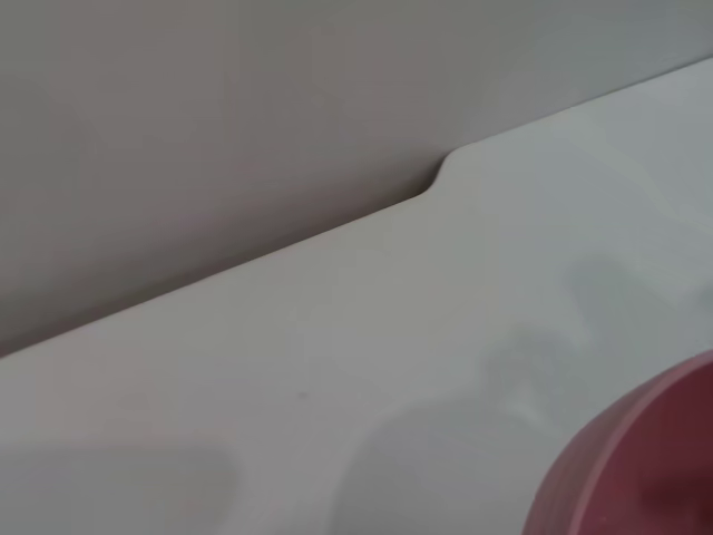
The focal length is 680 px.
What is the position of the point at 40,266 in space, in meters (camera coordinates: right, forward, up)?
(-0.136, 0.302, 0.002)

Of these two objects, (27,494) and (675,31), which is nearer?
(27,494)

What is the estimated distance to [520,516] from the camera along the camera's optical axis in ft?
0.952

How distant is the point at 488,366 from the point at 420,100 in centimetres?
15.5

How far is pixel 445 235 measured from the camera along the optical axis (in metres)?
0.395

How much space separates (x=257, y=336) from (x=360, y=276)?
6.8cm

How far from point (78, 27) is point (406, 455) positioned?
21.0 centimetres

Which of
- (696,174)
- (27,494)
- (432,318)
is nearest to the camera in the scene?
(27,494)

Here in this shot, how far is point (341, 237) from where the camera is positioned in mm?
377

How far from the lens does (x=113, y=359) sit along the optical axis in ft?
0.975

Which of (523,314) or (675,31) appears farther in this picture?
(675,31)

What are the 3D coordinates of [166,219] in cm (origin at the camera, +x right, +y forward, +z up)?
(-8.8, 32.9, 2.5)

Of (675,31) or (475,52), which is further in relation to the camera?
(675,31)

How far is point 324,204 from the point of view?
1.330ft

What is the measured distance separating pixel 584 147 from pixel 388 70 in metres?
0.201

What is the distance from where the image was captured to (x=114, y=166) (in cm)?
28.5

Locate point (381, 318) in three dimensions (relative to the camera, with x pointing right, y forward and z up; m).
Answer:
(0.017, 0.344, -0.024)

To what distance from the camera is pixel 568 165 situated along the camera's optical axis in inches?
18.41

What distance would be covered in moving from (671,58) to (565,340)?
1.098 ft

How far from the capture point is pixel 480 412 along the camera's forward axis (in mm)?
320

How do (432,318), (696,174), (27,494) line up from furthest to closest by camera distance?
(696,174) → (432,318) → (27,494)

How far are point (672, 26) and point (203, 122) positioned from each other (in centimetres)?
40.4

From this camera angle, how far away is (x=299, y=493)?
0.904 feet
